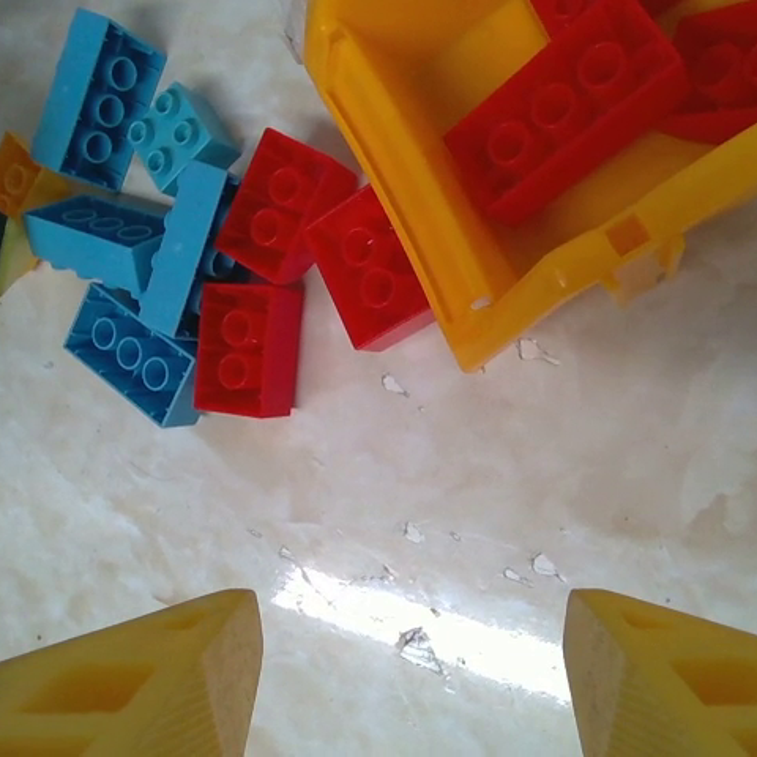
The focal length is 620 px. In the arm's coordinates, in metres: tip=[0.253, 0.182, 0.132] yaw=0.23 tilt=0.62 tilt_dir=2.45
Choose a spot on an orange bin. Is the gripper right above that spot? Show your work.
Orange bin: pixel (377, 144)
Going straight down, the gripper lands at: (556, 499)
Error right in the picture ≈ -0.046 m
Error up in the picture ≈ 0.112 m
Picture right, in the arm's axes = (cos(yaw), sin(yaw)) = (cos(0.23), sin(0.23)) = (0.974, 0.228)
Picture up, in the arm's axes = (-sin(yaw), cos(yaw)) = (-0.228, 0.974)
Move = error right × picture right + error up × picture up = -0.046 × (0.974, 0.228) + 0.112 × (-0.228, 0.974) = (-0.070, 0.099) m
Target = tip + move = (0.253, 0.182) + (-0.070, 0.099) = (0.183, 0.281) m
Length of the move = √((-0.070)² + 0.099²) = 0.121 m
Lined up (within 0.02 m)? 0.121 ≥ 0.02, so no
